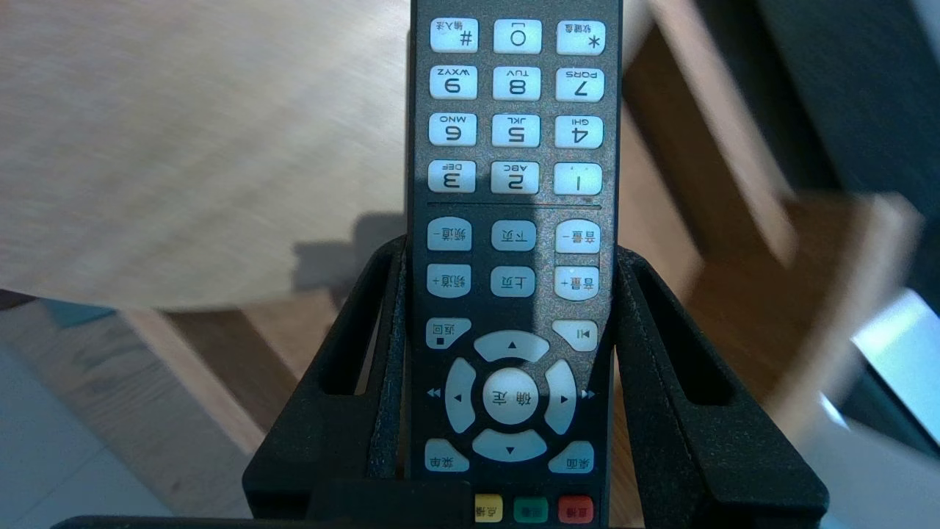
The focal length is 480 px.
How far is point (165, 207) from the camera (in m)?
0.185
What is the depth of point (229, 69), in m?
0.181
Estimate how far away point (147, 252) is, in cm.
18.5
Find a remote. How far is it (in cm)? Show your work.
Position in the image: (514, 68)
Opposite edges: (409, 259), (613, 264)
Size in the image = √((613 − 409)² + (264 − 259)²) = 204 px
Real size ≈ 3.6 cm
Distance from the camera = focal length × real size / size in the image = 480 × 3.6 / 204 = 8.5 cm
